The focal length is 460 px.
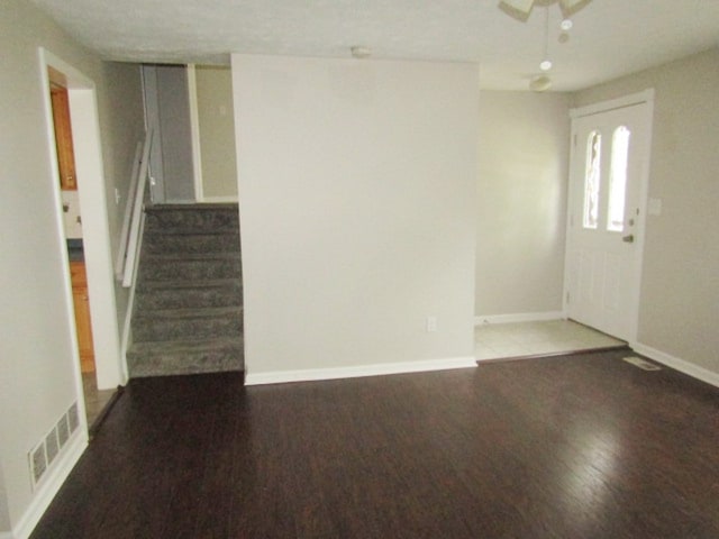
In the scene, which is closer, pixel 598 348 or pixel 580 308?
pixel 598 348

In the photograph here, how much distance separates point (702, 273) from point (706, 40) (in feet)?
5.15

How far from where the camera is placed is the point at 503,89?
441cm

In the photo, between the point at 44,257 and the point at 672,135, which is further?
the point at 672,135

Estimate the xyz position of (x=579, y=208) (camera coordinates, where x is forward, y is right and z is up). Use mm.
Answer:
(4691, 2242, 625)

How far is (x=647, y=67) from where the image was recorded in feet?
12.0

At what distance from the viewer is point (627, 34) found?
111 inches

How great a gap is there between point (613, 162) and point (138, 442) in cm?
437

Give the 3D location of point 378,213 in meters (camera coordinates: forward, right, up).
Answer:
(3.42, 0.14, 0.41)

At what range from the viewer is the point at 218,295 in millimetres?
4070

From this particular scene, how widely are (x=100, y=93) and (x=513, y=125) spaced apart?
363 cm

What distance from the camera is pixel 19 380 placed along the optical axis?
1933mm

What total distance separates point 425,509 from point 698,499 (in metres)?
1.26

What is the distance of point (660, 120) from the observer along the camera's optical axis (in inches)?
143

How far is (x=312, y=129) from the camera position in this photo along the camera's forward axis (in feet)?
10.6

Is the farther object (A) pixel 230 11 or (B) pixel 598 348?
(B) pixel 598 348

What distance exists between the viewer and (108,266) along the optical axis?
3258 mm

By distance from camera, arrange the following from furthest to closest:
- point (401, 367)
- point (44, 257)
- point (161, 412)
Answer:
point (401, 367) > point (161, 412) > point (44, 257)

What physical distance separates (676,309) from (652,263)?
1.38ft

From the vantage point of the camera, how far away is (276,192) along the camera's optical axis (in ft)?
10.6

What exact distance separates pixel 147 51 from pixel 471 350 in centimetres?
320

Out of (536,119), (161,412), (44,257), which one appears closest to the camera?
(44,257)

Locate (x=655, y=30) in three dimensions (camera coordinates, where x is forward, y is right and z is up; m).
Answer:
(2.77, 1.78, 1.44)
